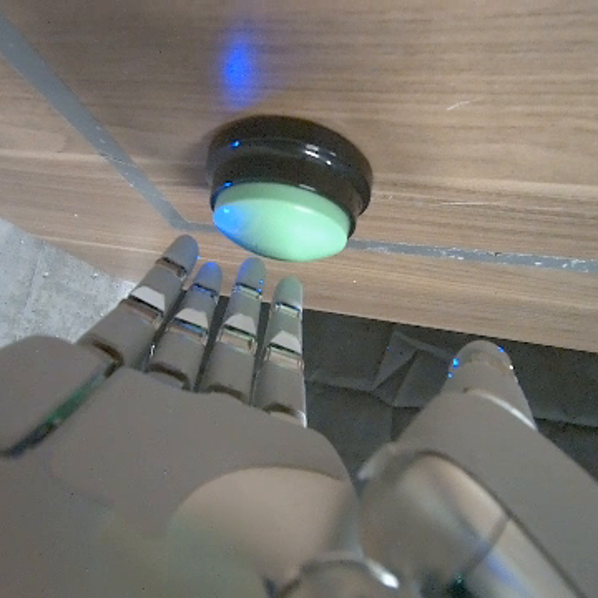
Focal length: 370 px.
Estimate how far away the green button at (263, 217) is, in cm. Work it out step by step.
True span ≈ 6.2 cm
Opposite edges: (215, 208), (347, 235)
Span in pixels = √((347 - 215)² + (235 - 208)²) = 135 px
Distance from the camera = focal length · true span / span in pixels = 370 · 6.2 / 135 = 17.0 cm
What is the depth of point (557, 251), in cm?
21.4
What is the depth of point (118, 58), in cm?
13.9
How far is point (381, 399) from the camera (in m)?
0.493
